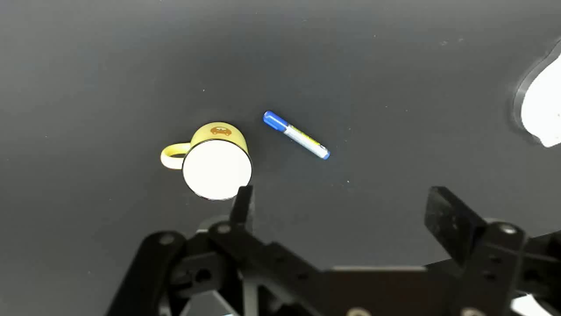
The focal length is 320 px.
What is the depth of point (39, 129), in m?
0.453
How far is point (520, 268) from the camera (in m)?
0.089
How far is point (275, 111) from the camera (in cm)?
50.4
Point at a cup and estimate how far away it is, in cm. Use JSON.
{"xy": [215, 163], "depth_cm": 43.2}
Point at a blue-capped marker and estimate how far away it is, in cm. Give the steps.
Location: (273, 120)
Edges: (263, 114), (328, 157)
Span in pixels = √((328 - 263)² + (157 - 114)²) = 78 px
Real span ≈ 13.0 cm
Depth = focal length · real span / span in pixels = 320 · 13.0 / 78 = 53.3 cm
